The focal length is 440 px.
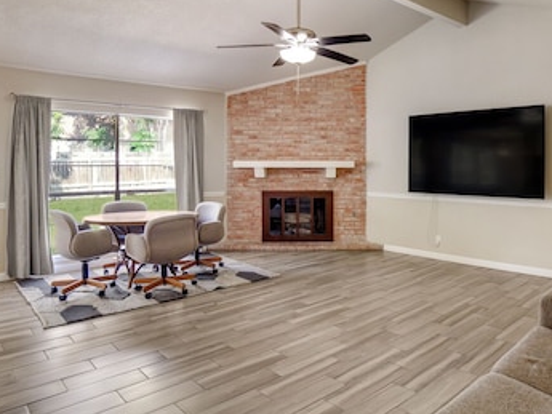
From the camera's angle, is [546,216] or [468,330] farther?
[546,216]

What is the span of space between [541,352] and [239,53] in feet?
16.2

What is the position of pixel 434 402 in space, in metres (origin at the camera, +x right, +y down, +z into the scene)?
(0.90, 1.09, 2.44)

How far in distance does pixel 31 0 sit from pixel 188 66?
2157mm

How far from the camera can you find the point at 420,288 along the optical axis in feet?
14.9

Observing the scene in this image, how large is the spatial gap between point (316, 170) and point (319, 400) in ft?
15.3

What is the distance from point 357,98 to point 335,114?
0.43 metres

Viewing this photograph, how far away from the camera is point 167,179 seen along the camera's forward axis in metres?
7.48

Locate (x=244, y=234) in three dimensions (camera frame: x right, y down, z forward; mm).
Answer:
(-436, 404, 7316)

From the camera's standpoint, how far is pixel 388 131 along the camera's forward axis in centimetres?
621

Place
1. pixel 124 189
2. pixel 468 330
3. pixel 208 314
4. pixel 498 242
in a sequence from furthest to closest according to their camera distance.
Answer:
pixel 124 189, pixel 498 242, pixel 208 314, pixel 468 330

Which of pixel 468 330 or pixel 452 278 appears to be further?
pixel 452 278

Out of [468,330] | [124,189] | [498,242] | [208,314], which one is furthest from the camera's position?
[124,189]

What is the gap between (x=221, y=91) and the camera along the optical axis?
24.1ft

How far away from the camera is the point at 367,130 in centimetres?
654

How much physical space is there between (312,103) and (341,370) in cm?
476

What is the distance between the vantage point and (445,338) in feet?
10.7

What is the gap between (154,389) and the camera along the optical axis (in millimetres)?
2924

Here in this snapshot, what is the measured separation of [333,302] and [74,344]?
2.08 meters

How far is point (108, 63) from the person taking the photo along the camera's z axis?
579cm

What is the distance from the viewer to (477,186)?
5.02 meters

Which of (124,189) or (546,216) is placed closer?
(546,216)

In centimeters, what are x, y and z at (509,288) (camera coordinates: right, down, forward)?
(245, 86, 432)
